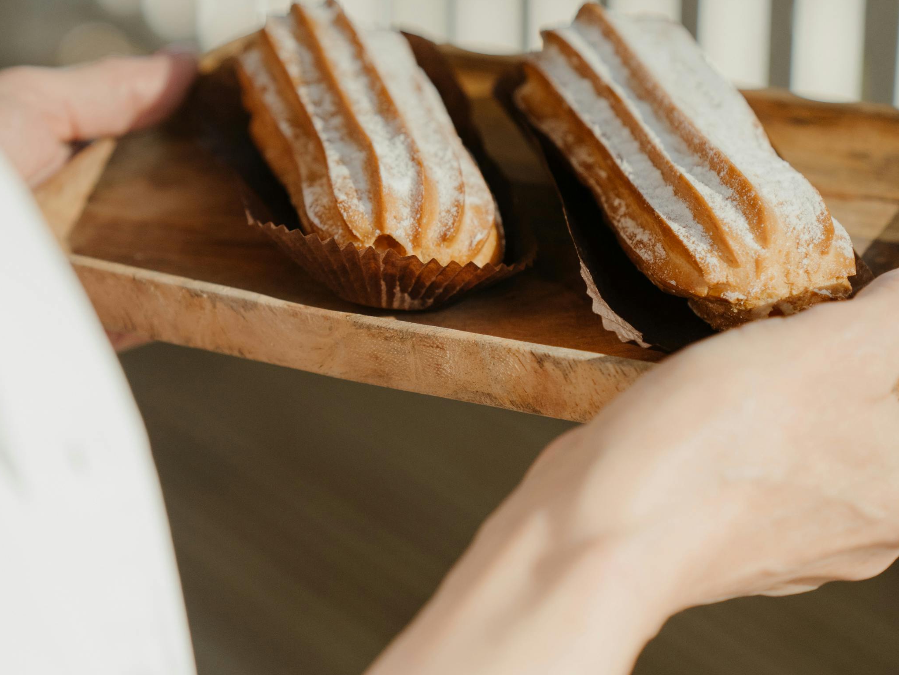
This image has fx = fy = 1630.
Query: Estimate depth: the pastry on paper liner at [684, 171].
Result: 45.1 cm.
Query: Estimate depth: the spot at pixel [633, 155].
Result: 47.1 cm.
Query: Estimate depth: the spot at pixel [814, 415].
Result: 35.9 cm.
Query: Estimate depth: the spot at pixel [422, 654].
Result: 31.9 cm.
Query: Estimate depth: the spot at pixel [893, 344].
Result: 36.9 cm.
